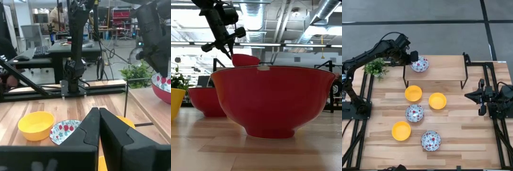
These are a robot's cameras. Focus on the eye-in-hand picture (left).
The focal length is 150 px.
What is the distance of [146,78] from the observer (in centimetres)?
68.2

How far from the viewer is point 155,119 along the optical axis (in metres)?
0.35

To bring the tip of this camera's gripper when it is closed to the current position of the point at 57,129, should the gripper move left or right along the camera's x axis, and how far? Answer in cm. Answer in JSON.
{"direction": "left", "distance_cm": 9.8}

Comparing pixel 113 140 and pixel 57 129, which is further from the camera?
pixel 57 129

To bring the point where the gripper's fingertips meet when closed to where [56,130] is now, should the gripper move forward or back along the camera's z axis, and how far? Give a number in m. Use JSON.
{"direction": "forward", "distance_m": 0.370}

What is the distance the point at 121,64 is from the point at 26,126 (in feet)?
11.03

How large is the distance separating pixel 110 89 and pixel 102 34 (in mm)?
4262

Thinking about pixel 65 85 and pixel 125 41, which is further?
pixel 125 41

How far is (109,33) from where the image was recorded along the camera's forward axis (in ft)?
15.60

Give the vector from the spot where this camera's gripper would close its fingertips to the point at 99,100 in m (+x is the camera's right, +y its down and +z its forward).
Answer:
(0.055, 0.050, 0.628)

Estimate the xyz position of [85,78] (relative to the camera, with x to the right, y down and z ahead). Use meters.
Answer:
(0.003, -0.135, 3.047)

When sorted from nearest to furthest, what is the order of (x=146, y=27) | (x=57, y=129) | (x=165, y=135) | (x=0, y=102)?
(x=165, y=135)
(x=146, y=27)
(x=57, y=129)
(x=0, y=102)

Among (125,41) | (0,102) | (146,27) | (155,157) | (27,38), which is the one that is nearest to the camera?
(155,157)

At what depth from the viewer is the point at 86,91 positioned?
0.79 metres

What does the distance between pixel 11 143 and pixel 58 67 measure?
0.80m

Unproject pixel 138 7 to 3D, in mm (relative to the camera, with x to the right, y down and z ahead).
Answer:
(154, -227, 450)

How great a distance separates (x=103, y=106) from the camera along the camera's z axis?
686 millimetres

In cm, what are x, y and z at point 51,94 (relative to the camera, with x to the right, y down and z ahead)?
(-16.8, 4.3, 75.3)

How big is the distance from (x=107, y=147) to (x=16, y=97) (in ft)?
2.45

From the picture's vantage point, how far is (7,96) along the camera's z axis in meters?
0.75

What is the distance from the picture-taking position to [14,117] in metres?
0.62

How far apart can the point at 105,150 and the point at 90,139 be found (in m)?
0.03

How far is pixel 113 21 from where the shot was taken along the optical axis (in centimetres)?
459.5

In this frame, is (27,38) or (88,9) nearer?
(88,9)

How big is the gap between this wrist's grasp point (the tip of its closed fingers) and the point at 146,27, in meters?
0.40

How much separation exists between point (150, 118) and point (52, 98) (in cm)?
50.8

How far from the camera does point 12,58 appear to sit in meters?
1.26
